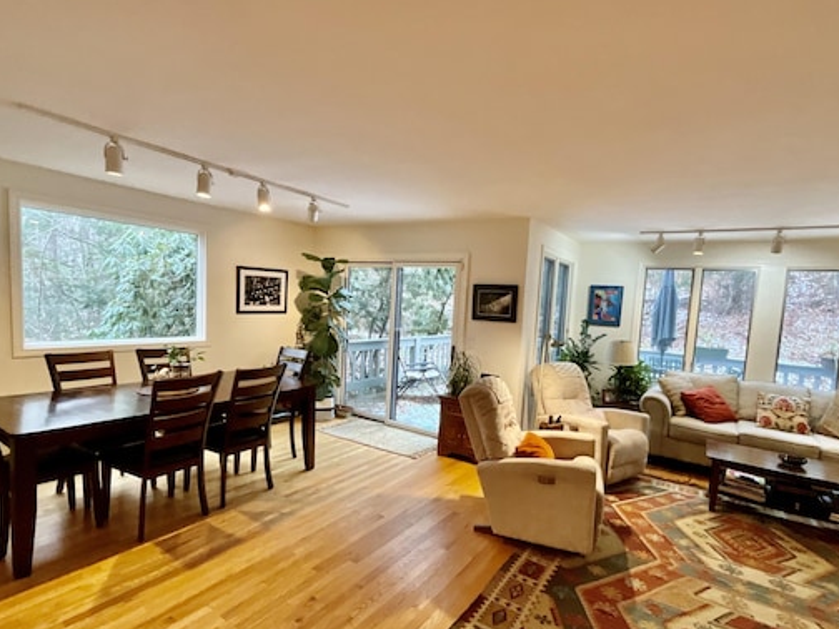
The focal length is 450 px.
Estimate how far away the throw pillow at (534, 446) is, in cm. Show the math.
Edges: (514, 452), (554, 454)
Physical size ≈ 26.3 cm
Size in the image = √((554 − 514)² + (454 − 452)²) = 40 px
Depth = focal length × physical size ÷ size in the image = 450 × 26.3 ÷ 40 = 295.9 cm
